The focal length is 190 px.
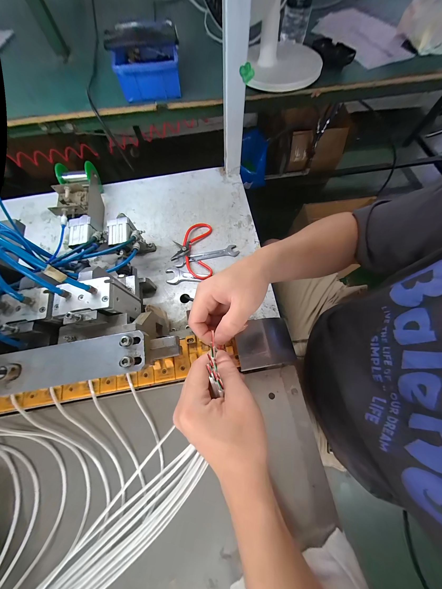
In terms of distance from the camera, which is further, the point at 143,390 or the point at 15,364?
the point at 143,390

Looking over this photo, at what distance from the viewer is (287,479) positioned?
0.222 meters

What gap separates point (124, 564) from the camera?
0.199m

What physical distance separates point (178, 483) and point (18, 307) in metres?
0.290

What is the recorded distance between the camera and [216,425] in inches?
6.03

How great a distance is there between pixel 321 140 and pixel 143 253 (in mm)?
1589

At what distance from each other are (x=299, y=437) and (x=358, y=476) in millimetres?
218

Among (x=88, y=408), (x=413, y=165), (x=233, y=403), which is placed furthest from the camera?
(x=413, y=165)

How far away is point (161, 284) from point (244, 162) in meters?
0.601

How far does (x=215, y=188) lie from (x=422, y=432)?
60.5 centimetres

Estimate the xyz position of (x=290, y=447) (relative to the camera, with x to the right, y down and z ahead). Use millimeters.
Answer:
(84, 185, 229)

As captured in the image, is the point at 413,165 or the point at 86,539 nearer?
the point at 86,539

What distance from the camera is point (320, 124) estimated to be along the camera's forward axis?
1.334m

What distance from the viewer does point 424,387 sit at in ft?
0.607

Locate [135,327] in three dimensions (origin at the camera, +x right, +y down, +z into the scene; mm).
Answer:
(-92, 35, 204)

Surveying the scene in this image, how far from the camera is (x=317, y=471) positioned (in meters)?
0.226

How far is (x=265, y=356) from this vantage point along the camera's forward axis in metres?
0.250

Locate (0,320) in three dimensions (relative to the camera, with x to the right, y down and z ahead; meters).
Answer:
(-0.271, 0.032, 0.233)

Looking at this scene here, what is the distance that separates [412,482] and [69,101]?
36.38 inches

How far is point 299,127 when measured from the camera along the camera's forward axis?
3.927ft

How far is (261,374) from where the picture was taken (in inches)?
10.34

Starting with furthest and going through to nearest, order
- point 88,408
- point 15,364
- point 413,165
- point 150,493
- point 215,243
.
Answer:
point 413,165
point 215,243
point 88,408
point 150,493
point 15,364

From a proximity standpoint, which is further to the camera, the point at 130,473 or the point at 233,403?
the point at 130,473
